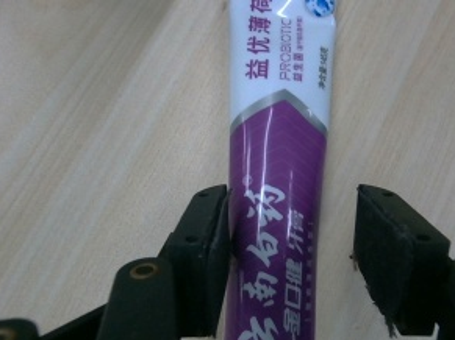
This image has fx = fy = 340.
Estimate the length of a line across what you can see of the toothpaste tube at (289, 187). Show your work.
True size ≈ 2.6 cm
Edge pixels: (231, 186), (322, 188)
Size in the image = sqrt((322 - 231)^2 + (188 - 186)^2) = 91 px
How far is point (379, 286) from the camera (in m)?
0.084
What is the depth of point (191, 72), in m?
0.137
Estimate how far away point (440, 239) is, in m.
0.069
